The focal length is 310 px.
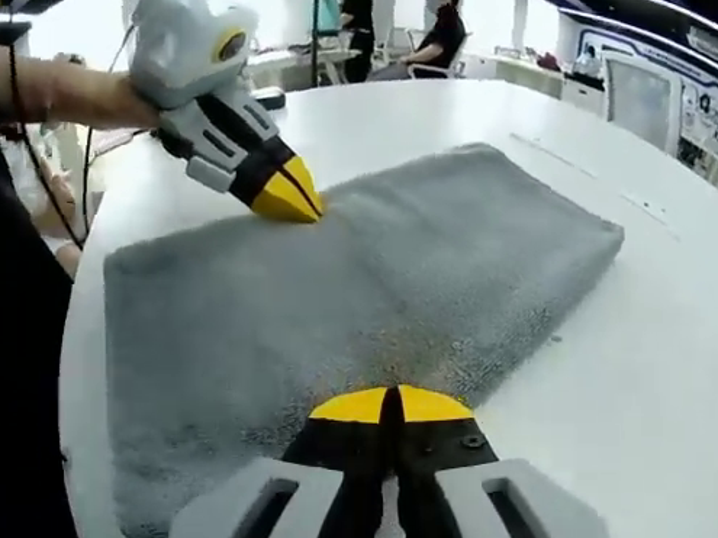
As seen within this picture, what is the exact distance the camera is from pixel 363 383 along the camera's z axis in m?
0.125

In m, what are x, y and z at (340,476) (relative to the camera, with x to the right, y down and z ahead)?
(-0.005, 0.048, 0.060)

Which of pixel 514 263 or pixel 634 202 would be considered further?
pixel 634 202

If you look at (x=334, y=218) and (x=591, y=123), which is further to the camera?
(x=591, y=123)

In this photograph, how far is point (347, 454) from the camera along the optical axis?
70 millimetres

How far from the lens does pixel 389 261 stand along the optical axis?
0.176 meters

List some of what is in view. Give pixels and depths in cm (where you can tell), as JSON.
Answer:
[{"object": "table", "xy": [656, 364]}, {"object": "towel", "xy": [395, 283], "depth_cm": 16.5}]

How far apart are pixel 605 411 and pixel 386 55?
421.4cm

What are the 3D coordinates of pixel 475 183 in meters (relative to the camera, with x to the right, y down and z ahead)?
(0.096, -0.071, 0.235)

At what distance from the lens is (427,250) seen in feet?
0.597

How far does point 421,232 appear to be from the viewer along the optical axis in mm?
194

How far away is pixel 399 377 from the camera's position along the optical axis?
126mm

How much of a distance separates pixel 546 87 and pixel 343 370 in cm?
327.6

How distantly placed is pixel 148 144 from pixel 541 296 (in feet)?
2.011

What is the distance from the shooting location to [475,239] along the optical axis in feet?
0.615

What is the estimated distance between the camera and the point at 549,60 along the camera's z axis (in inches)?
97.63

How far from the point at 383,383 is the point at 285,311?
0.203ft

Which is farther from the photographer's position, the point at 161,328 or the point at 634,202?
the point at 634,202
